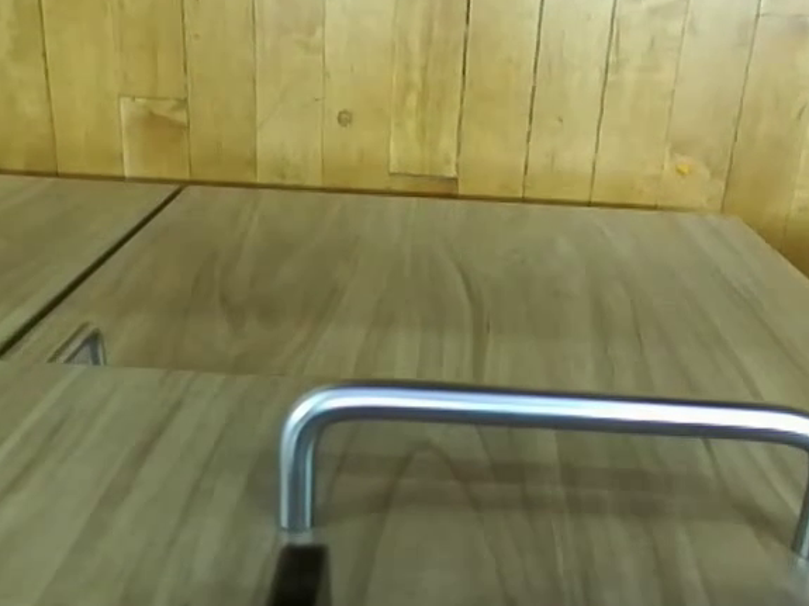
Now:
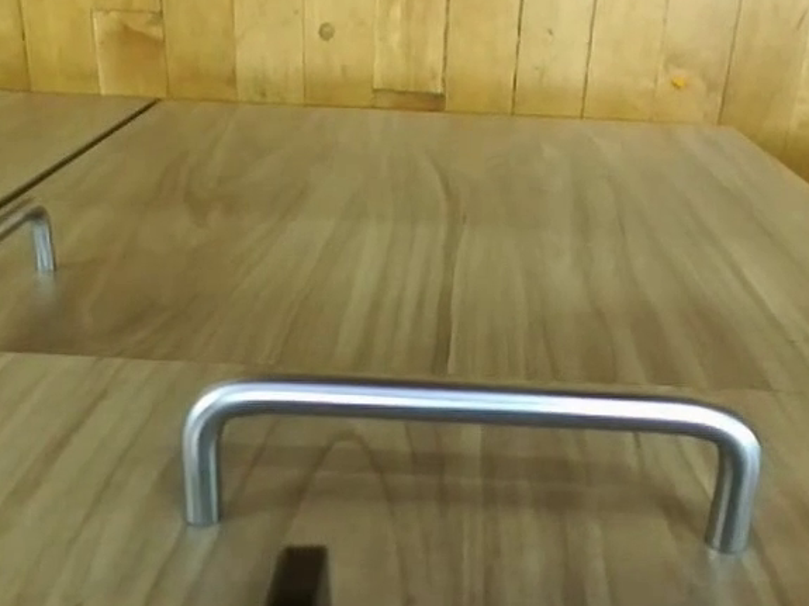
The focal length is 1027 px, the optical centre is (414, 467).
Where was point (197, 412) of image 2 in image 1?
moved
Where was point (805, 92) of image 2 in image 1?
[804, 179]
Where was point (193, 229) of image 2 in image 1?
[231, 337]
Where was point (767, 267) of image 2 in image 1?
[778, 378]
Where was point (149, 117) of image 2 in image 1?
[177, 207]
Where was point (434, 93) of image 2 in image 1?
[447, 176]
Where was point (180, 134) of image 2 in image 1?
[208, 226]
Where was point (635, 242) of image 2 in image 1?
[651, 350]
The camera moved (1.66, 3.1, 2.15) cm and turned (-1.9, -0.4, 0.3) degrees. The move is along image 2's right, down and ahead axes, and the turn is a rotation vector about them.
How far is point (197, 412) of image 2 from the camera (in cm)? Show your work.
Same point in image 1: it moved, so can't triangulate
Depth by eye ≈ 19.7 cm
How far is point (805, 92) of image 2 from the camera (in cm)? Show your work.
Same point in image 1: (804, 179)
Lens distortion: small
Corrected for the turn = (804, 179) rotated by (1.9, 0.4, -0.3) degrees = (815, 139)
Shift in y = 139 - 92 = 47 px
Pixels from centre = 139 - 467 = -328 px
Depth = (focal length * move down - pixels from centre * move ahead) / shift = (1027 * 3.1 - (-328) * 2.15) / 47 = (3183.7 - (-705.2)) / 47 = 3888.9 / 47 = 82.7 cm
